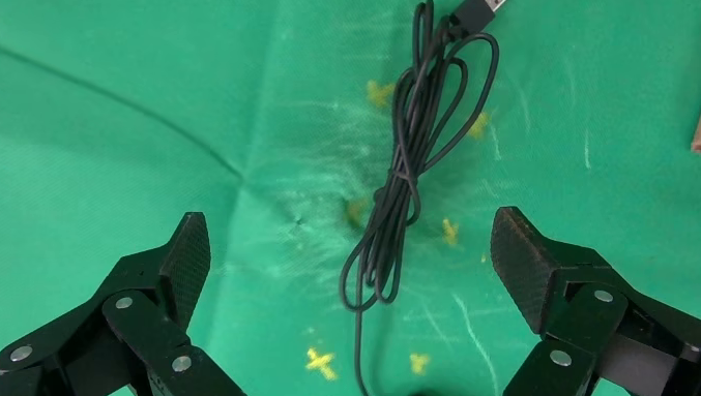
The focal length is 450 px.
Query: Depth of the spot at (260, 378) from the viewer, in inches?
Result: 9.5
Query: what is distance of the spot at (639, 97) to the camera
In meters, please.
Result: 0.263
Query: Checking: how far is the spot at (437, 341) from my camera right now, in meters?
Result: 0.264
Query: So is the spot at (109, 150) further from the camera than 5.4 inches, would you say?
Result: yes
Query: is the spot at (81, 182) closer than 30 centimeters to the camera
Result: yes
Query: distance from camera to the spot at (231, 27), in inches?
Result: 8.1
